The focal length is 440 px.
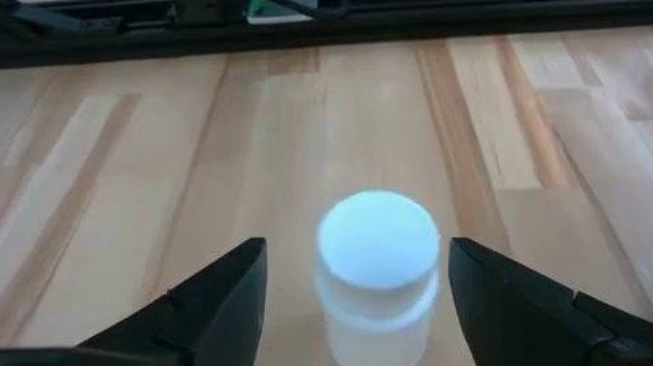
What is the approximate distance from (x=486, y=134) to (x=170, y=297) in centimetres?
22.6

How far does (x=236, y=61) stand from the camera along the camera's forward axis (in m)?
0.34

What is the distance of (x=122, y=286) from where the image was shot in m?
0.21

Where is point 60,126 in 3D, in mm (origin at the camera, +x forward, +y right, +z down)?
(299, -182, -38)

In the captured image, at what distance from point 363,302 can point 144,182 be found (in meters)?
0.18

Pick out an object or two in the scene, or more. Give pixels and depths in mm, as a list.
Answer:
- white pill bottle [376,285]: 120 mm

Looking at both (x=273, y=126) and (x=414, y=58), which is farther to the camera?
(x=414, y=58)

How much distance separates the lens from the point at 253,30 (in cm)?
33.0

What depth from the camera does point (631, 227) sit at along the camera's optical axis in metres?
0.21

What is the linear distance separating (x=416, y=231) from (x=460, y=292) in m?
0.03

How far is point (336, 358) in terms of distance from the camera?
0.17 m

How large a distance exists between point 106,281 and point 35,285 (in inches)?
1.41

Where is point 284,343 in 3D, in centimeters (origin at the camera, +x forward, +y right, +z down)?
(18.4, -1.8, 6.7)

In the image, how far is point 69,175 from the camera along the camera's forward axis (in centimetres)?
26.4

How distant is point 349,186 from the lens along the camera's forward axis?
24.0 cm

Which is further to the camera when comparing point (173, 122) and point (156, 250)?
point (173, 122)

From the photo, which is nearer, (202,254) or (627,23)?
(202,254)

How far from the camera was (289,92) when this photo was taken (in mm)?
303
